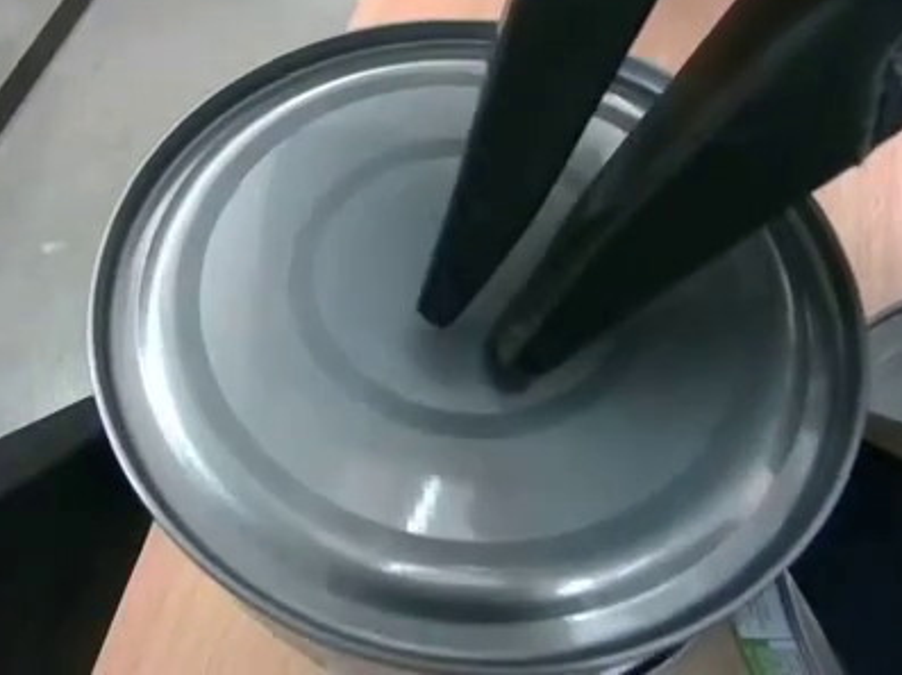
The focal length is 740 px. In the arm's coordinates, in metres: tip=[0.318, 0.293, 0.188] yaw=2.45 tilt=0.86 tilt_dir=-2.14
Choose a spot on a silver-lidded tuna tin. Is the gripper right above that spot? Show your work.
Silver-lidded tuna tin: pixel (460, 526)
Going straight down, the gripper lands at: (456, 402)
Offset right in the image ≈ 0.001 m
Offset up in the image ≈ -0.023 m
Image right, in the arm's axes = (cos(yaw), sin(yaw)) = (cos(2.45), sin(2.45)) = (-0.770, 0.638)
Image up, in the arm's axes = (-sin(yaw), cos(yaw)) = (-0.638, -0.770)
Move = offset right × image right + offset up × image up = 0.001 × (-0.770, 0.638) + (-0.023) × (-0.638, -0.770) = (0.014, 0.018) m
Target = tip + move = (0.318, 0.293) + (0.014, 0.018) = (0.332, 0.311) m
Distance to move = √(0.014² + 0.018²) = 0.023 m
Lined up (within 0.02 m)? 0.023 ≥ 0.02, so no
